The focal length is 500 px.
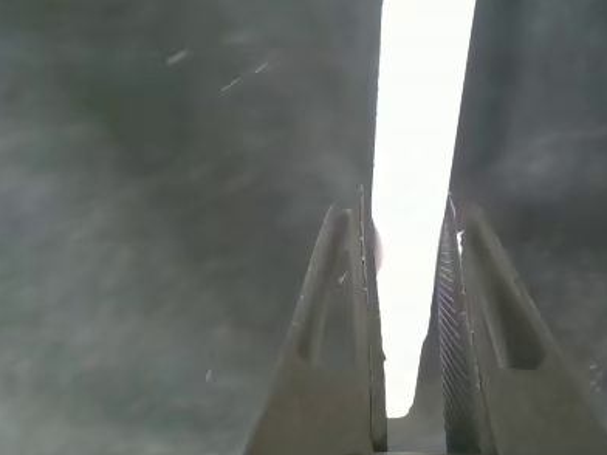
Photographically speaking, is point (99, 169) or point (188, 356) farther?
point (188, 356)

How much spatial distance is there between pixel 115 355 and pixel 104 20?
0.111m

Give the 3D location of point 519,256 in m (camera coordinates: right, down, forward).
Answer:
(0.059, 0.008, 0.130)

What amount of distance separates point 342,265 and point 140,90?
67mm

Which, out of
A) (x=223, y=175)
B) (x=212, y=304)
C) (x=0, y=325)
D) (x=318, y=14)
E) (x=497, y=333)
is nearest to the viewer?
(x=497, y=333)

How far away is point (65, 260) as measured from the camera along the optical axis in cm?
16.2

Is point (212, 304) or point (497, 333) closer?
point (497, 333)

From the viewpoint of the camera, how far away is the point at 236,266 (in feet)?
0.493

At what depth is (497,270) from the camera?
93mm

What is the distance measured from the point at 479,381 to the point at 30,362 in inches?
6.78

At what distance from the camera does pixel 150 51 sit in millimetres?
122

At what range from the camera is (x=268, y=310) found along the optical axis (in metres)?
0.157

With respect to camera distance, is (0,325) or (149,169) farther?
(0,325)

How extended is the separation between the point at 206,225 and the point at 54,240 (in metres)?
0.049

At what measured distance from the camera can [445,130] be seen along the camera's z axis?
0.117 meters

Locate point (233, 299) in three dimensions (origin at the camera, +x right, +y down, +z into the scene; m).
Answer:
(-0.021, 0.022, 0.158)

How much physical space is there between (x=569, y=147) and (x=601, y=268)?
0.123 feet

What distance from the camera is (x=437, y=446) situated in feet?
0.622

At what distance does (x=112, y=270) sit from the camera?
16.0 centimetres

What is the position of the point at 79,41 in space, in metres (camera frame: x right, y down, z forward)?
(-0.052, -0.044, 0.124)

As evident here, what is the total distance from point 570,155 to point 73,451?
220 millimetres

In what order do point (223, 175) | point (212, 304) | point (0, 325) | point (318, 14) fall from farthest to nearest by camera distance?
point (0, 325)
point (212, 304)
point (223, 175)
point (318, 14)

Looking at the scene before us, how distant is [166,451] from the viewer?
0.682ft
